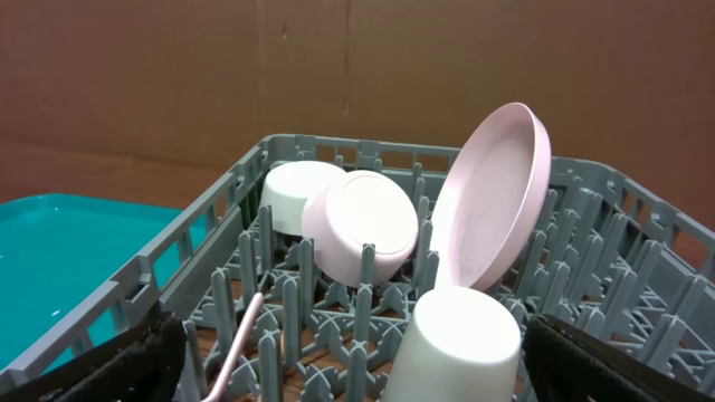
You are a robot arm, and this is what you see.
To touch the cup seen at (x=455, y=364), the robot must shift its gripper 4.9 cm to the right, 7.5 cm down and 5.5 cm forward.
